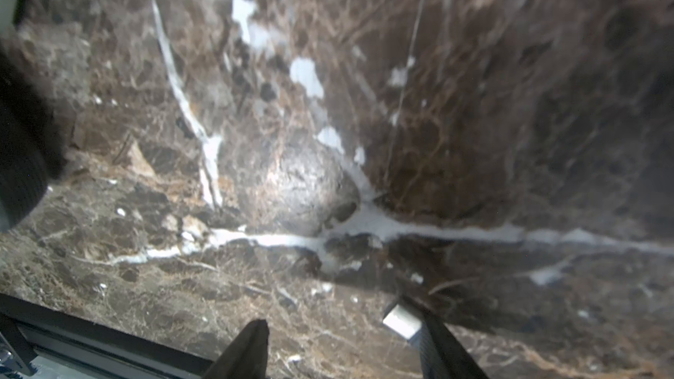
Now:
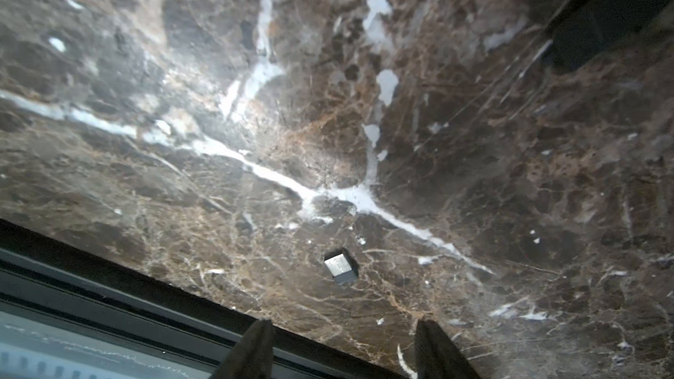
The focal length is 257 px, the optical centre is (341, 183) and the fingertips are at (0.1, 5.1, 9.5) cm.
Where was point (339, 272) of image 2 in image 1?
[410, 332]
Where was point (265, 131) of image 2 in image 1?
[243, 200]
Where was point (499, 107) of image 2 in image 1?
out of view
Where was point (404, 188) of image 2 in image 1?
[420, 182]
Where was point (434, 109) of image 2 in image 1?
[379, 56]
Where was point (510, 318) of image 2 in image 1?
out of view
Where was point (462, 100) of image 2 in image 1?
[407, 13]
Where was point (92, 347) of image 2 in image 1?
out of view
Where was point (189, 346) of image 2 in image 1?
out of view
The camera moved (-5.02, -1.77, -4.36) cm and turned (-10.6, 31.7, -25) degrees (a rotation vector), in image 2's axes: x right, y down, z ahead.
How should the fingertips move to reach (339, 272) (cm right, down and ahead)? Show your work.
Same point in image 1: (410, 332)
Lens distortion: small
With the camera's turn undone = (410, 332) rotated by (10.6, -31.7, 25) degrees = (209, 266)
Disparity in x = 209 − 339 = -130 px
Pixels from centre = 209 − 341 = -132 px
Depth = (focal length × move right − pixels from centre × move ahead) ÷ disparity = (257 × (-5.02) − (-132) × (-4.36)) ÷ (-130) = (-1290.14 − 575.52) ÷ (-130) = -1865.66 ÷ (-130) = 14.4 cm
Right of the camera ≈ -0.1 cm
Down from the camera ≈ 4.7 cm
Offset = (right, down, depth) − fingertips = (-0.1, 4.7, 14.4) − (0.1, 5.1, 9.5) = (-0.2, -0.4, 4.9) cm
Would closing now pinch that exact spot? no
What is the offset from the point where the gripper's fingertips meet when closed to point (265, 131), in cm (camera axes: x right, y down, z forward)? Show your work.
Same point in image 1: (243, 200)
Lens distortion: small
With the camera's turn undone = (243, 200) rotated by (10.6, -31.7, 25) degrees = (21, 37)
Disparity in x = 21 − 265 = -244 px
Pixels from centre = 21 − 341 = -320 px
Depth = (focal length × move right − pixels from centre × move ahead) ÷ disparity = (257 × (-5.02) − (-320) × (-4.36)) ÷ (-244) = (-1290.14 − 1395.2) ÷ (-244) = -2685.34 ÷ (-244) = 11.0 cm
Right of the camera = (x − centre x) × depth ÷ focal length = (265 − 341) × 11.0 ÷ 257 = -3.3 cm
Down from the camera = (y − centre y) × depth ÷ focal length = (131 − 183) × 11.0 ÷ 257 = -2.2 cm
Offset = (right, down, depth) − fingertips = (-3.3, -2.2, 11.0) − (0.1, 5.1, 9.5) = (-3.4, -7.3, 1.5) cm
Would closing now pinch that exact spot? no
